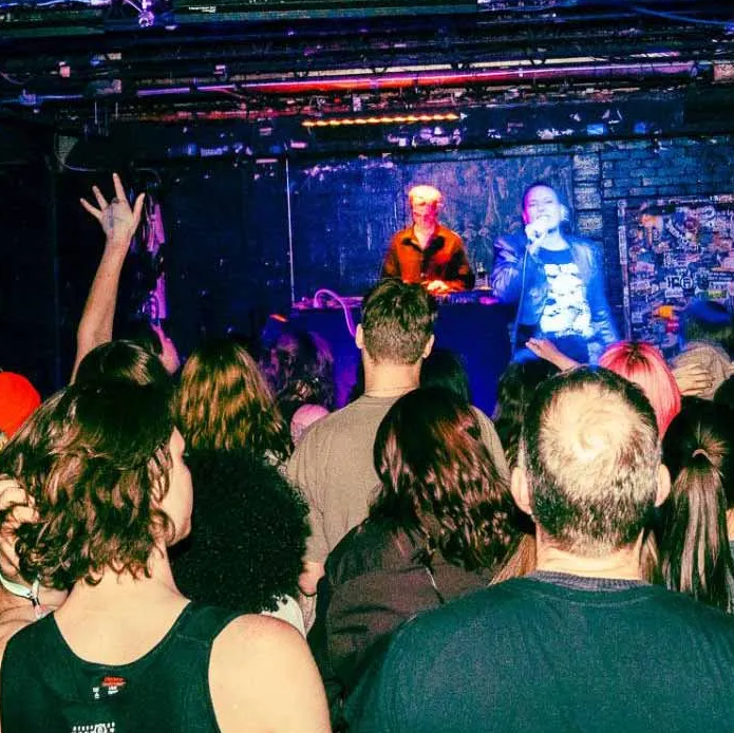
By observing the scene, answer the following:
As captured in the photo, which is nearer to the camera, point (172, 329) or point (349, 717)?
point (349, 717)

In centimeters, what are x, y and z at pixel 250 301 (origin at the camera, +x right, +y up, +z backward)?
(-117, 65, -1014)

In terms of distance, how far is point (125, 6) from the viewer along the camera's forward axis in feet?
20.8

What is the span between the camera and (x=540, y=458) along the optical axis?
1.39 metres

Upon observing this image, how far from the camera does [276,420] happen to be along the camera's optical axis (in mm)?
2833

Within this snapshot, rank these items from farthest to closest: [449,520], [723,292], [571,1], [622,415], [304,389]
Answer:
1. [723,292]
2. [571,1]
3. [304,389]
4. [449,520]
5. [622,415]

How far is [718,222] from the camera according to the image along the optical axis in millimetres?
9626

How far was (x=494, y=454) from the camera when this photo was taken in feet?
9.13

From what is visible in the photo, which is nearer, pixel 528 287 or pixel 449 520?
pixel 449 520

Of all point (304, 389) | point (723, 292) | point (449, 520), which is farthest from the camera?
point (723, 292)

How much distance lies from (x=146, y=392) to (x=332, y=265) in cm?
862

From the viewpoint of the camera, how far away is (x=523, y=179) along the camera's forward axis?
9.97m

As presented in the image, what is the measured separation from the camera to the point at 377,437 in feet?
7.56

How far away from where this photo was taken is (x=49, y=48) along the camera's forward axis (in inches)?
290

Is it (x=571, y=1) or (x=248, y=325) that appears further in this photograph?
(x=248, y=325)

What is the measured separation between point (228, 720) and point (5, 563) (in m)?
0.56

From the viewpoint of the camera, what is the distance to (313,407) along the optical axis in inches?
153

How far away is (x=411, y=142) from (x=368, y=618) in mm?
8109

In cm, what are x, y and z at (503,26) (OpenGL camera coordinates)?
(103, 255, -754)

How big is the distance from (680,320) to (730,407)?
24.0 ft

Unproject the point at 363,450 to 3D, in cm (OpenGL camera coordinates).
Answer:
(-1, -23, -279)

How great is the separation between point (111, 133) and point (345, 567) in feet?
28.3

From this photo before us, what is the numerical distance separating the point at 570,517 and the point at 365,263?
880 centimetres
